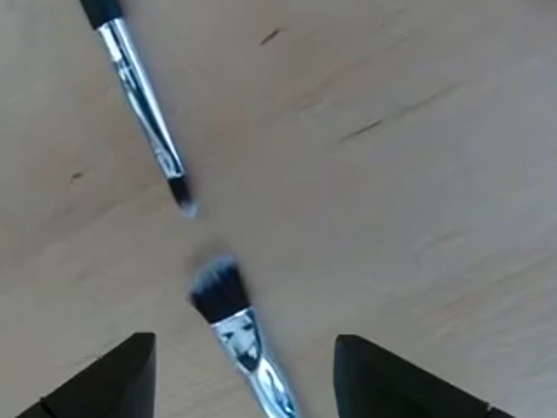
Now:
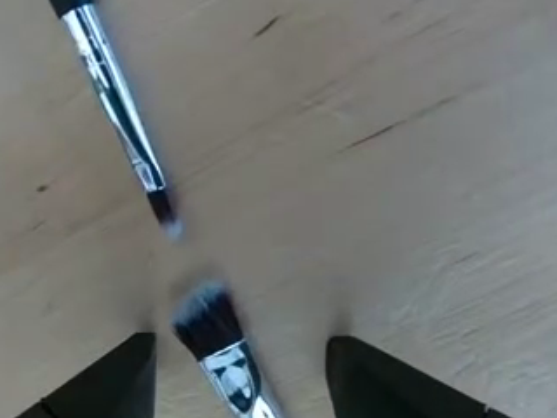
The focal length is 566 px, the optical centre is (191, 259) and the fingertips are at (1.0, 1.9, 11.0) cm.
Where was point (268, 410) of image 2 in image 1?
[271, 369]
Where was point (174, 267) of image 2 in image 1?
[191, 242]
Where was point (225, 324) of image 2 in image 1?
[233, 294]
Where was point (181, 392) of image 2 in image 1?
[196, 355]
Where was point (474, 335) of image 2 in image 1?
[454, 306]
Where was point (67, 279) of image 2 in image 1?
[100, 252]
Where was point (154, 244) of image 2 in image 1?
[173, 222]
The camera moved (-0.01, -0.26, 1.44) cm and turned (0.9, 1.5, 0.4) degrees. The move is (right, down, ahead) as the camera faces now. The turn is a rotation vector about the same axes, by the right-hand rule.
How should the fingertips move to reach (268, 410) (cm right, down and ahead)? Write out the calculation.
Same point in image 1: (271, 369)
Lens distortion: small
Without the rotation = (271, 369) rotated by (-0.9, -1.5, -0.4) degrees = (257, 377)
Shift in y = 377 - 410 = -33 px
Pixels from centre = 377 - 259 = 118 px
Depth = (focal length × move down - pixels from centre × move ahead) / shift = (566 × (-0.26) - 118 × 1.44) / (-33) = (-147.16 - 169.92) / (-33) = -317.08 / (-33) = 9.6 cm
Right of the camera = (x - centre x) × depth / focal length = (268 - 191) × 9.6 / 566 = 1.3 cm
Down from the camera = (y - centre y) × depth / focal length = (410 - 259) × 9.6 / 566 = 2.6 cm
From the fingertips = (right, down, depth) - fingertips = (1.3, 2.6, 9.6) - (1.0, 1.9, 11.0) = (0.3, 0.7, -1.4) cm
Between the fingers? yes
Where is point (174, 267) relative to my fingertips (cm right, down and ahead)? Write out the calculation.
Same point in image 1: (191, 242)
Lens distortion: small
Without the rotation = (191, 242) rotated by (-0.9, -1.5, -0.4) degrees = (176, 251)
Shift in y = 251 - 267 = -16 px
Pixels from centre = 251 - 259 = -8 px
Depth = (focal length × move down - pixels from centre × move ahead) / shift = (566 × (-0.26) - (-8) × 1.44) / (-16) = (-147.16 - (-11.52)) / (-16) = -135.64 / (-16) = 8.5 cm
Right of the camera = (x - centre x) × depth / focal length = (174 - 191) × 8.5 / 566 = -0.3 cm
Down from the camera = (y - centre y) × depth / focal length = (267 - 259) × 8.5 / 566 = 0.1 cm
From the fingertips = (right, down, depth) - fingertips = (-0.3, 0.1, 8.5) - (1.0, 1.9, 11.0) = (-1.3, -1.8, -2.5) cm
Between the fingers? no
